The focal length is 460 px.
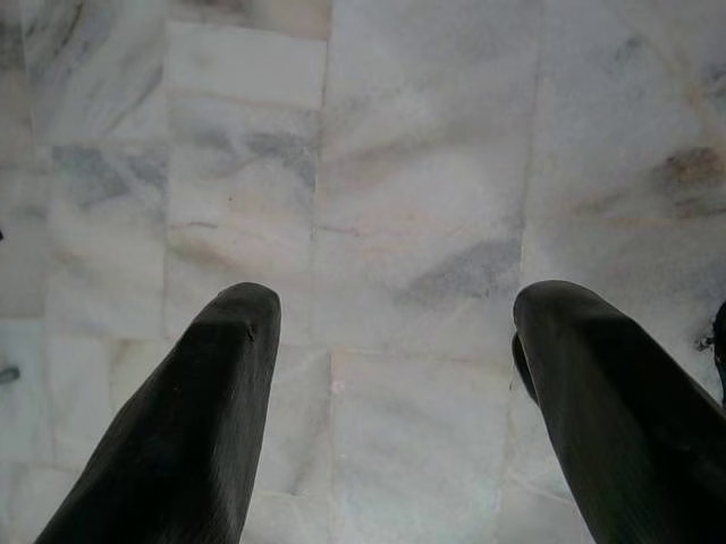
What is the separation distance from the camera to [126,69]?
0.83m

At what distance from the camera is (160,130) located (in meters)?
0.81

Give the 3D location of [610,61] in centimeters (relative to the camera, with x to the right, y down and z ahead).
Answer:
(32.9, -28.9, 61.9)

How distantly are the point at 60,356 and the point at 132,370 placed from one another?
166 millimetres

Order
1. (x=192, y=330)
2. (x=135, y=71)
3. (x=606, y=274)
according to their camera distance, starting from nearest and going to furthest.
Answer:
(x=192, y=330), (x=606, y=274), (x=135, y=71)

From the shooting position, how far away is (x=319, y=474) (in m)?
0.72

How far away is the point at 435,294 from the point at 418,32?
391mm

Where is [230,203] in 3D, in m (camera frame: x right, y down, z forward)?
(-0.226, -0.117, 0.758)

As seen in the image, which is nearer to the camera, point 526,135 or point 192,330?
point 192,330

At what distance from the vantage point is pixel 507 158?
2.132 feet

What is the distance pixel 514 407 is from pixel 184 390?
2.136 feet

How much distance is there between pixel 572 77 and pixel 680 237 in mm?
259

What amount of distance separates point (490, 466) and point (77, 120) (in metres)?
0.94

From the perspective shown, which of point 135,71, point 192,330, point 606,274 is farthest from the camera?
point 135,71

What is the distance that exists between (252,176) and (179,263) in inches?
7.84

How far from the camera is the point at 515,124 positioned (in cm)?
64.7

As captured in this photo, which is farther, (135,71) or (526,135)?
(135,71)

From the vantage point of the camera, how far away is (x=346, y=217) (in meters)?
0.71

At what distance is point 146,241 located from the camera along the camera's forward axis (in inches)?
31.83

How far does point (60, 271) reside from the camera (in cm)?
86.4

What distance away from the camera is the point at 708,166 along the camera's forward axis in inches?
23.34

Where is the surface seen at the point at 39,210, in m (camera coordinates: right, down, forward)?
(-0.635, -0.124, 0.881)

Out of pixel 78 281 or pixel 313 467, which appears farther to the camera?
pixel 78 281
